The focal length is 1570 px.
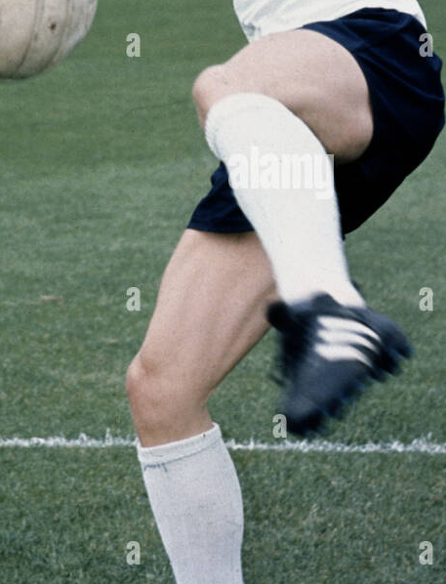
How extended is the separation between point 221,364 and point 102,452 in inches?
80.4

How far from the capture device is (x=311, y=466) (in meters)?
5.12

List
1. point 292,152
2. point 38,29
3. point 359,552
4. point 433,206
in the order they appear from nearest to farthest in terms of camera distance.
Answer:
point 292,152 → point 38,29 → point 359,552 → point 433,206

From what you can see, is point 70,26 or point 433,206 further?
point 433,206

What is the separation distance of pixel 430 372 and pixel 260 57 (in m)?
3.22

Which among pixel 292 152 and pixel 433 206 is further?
pixel 433 206

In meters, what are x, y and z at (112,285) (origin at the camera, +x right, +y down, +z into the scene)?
(-0.53, -0.03, 7.61)

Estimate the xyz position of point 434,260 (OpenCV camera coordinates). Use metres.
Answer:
(1.10, -0.16, 8.13)

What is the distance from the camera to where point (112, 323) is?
6951 millimetres

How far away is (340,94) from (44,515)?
205cm

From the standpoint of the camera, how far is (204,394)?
11.0 ft

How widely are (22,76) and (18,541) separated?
4.89 ft

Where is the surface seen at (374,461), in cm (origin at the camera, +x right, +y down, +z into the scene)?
(49, 55, 515)

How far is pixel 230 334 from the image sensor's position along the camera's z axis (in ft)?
10.8

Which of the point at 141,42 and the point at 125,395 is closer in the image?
the point at 125,395

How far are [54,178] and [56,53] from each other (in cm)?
675

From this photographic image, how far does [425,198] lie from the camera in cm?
973

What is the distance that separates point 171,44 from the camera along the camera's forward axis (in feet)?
53.0

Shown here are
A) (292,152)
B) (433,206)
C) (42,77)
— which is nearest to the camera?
(292,152)

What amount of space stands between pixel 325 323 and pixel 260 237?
0.34 m

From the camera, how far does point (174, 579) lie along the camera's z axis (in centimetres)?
429

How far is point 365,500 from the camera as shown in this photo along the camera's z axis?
4.80 meters

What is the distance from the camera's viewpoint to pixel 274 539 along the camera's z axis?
14.8 feet
